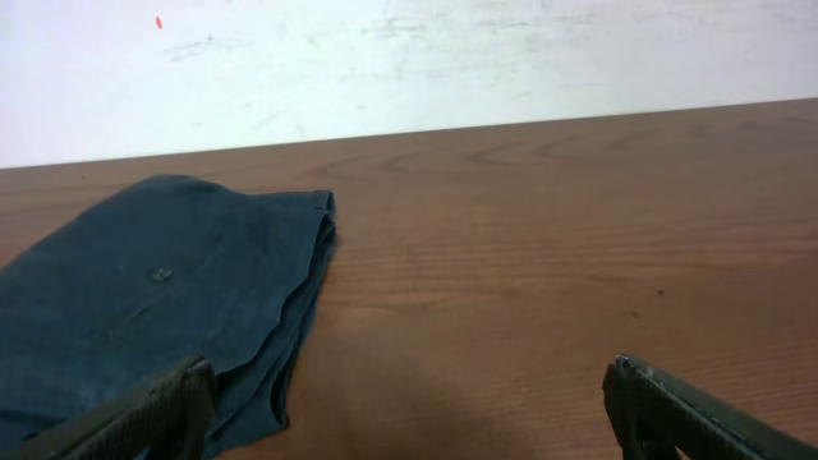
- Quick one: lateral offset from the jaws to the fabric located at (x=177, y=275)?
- left: 18.4 cm
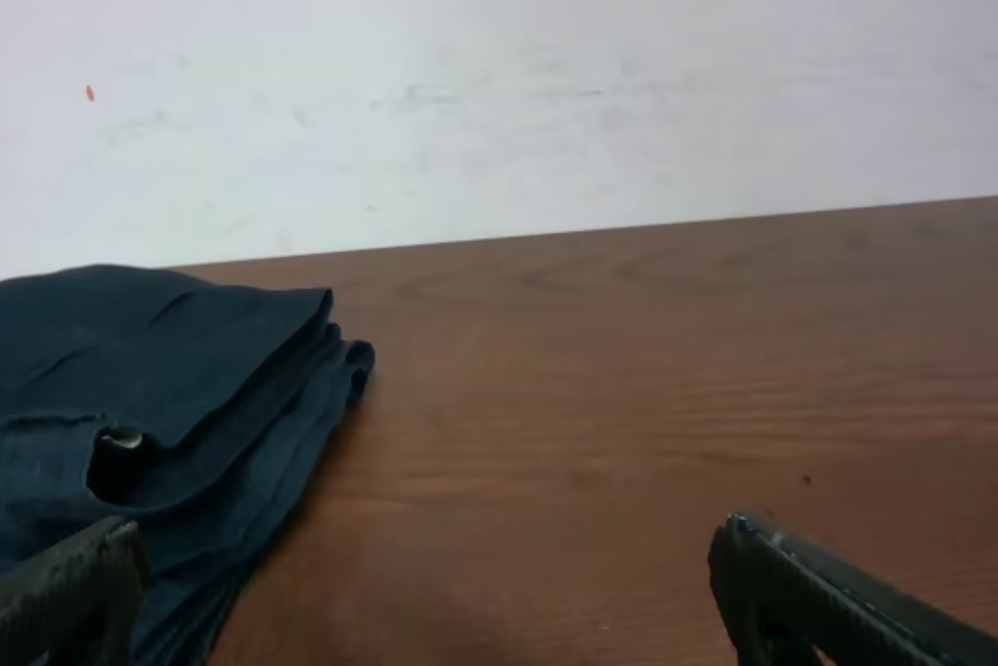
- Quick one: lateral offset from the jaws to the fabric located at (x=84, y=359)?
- left: 17.7 cm
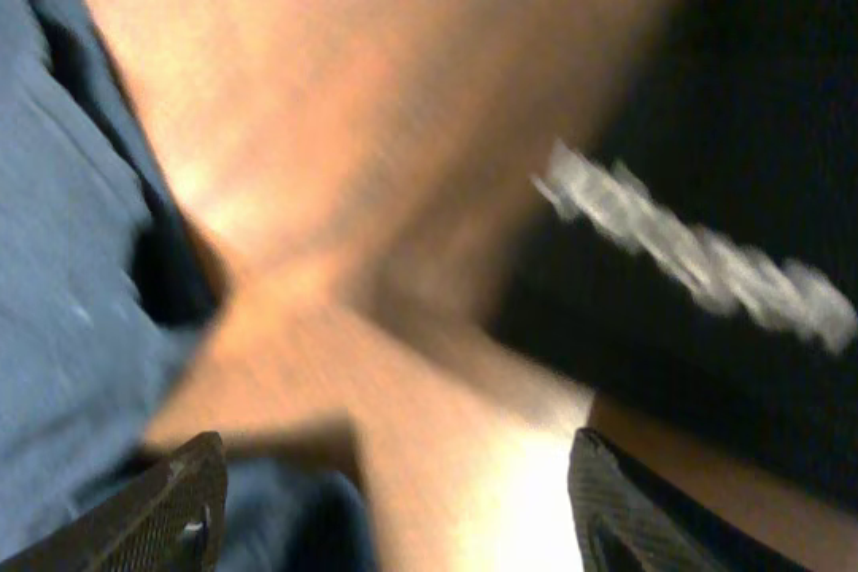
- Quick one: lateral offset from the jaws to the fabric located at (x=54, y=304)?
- left: 13.7 cm
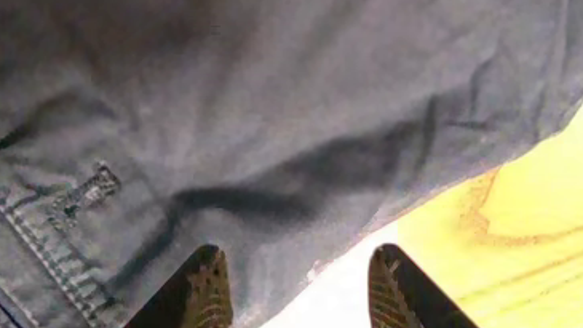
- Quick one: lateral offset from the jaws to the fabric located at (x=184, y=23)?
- left: 3.6 cm
